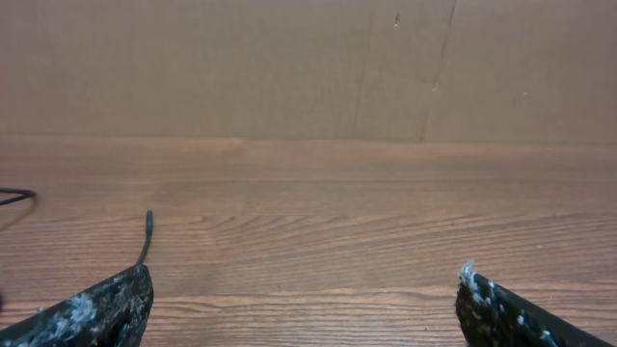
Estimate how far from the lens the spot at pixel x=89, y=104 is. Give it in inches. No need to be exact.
That's 22in.
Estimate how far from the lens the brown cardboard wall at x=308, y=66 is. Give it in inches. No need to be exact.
That's 22in.
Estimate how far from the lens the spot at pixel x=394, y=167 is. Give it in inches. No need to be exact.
That's 21in.
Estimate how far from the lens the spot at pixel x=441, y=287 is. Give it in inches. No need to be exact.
That's 12in.
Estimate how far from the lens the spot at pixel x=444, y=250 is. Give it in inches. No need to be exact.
That's 14in.
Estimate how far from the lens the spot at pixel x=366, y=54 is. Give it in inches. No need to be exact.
That's 22in.
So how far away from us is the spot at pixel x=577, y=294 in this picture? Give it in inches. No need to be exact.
That's 13in.
